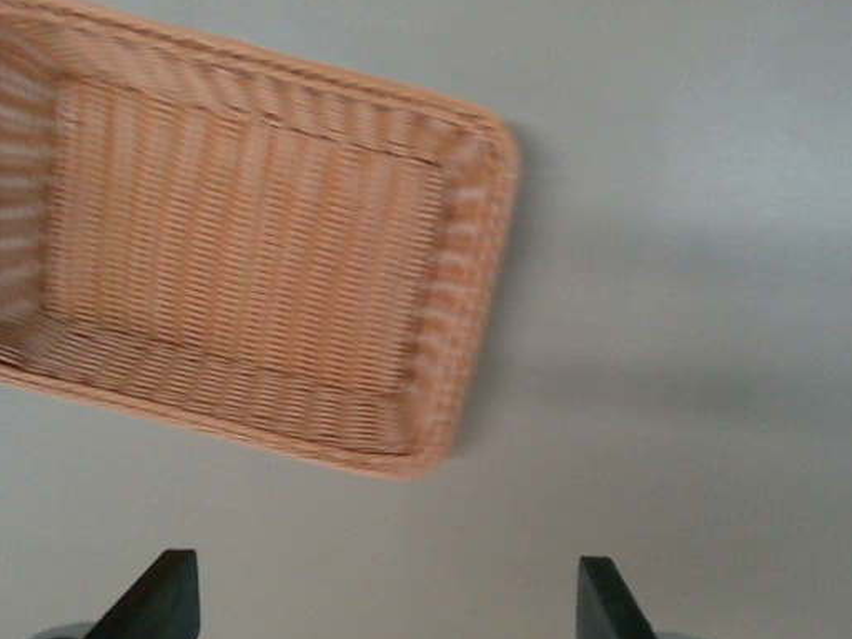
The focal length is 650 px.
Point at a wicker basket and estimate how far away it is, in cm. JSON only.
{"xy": [215, 235], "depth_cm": 45.4}
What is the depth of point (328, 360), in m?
0.473
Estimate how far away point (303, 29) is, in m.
0.425
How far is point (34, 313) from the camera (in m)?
0.460
